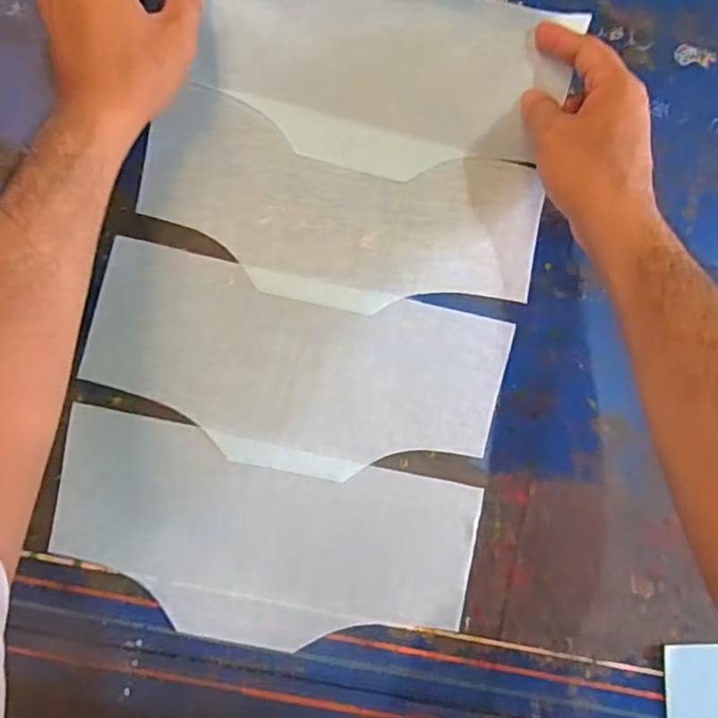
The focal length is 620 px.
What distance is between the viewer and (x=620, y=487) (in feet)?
1.492

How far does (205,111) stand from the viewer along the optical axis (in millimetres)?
437

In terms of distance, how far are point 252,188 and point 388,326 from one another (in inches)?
5.46

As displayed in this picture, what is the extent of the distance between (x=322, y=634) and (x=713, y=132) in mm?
475

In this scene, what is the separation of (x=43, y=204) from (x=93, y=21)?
0.120 metres

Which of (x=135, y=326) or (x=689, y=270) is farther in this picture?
(x=135, y=326)

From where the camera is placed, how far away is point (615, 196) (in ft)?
1.168

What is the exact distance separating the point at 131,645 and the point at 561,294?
1.284ft

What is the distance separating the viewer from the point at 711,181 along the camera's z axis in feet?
1.542

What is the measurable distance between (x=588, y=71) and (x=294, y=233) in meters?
0.218

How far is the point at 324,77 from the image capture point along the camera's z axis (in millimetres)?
451

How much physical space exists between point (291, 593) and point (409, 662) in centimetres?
9.7

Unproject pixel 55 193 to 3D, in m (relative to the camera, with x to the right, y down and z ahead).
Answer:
(-0.166, -0.090, 0.337)

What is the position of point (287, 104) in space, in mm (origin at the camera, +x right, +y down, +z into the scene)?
(-52, -186, 451)

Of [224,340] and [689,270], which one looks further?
[224,340]

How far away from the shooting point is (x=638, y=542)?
17.92 inches

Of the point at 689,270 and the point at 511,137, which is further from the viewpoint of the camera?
the point at 511,137

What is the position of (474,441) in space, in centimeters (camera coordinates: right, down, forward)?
(8.3, 6.0, 44.6)

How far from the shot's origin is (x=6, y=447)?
11.48 inches

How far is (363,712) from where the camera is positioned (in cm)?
42.9

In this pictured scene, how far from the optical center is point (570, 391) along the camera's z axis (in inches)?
18.06
